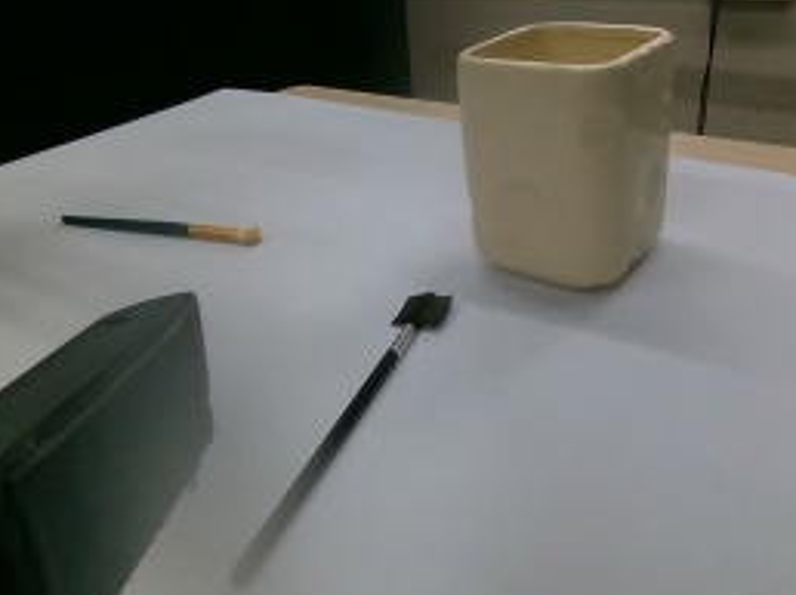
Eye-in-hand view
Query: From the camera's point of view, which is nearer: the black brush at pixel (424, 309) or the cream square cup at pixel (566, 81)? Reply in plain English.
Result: Of the black brush at pixel (424, 309) and the cream square cup at pixel (566, 81), the camera is closer to the cream square cup.
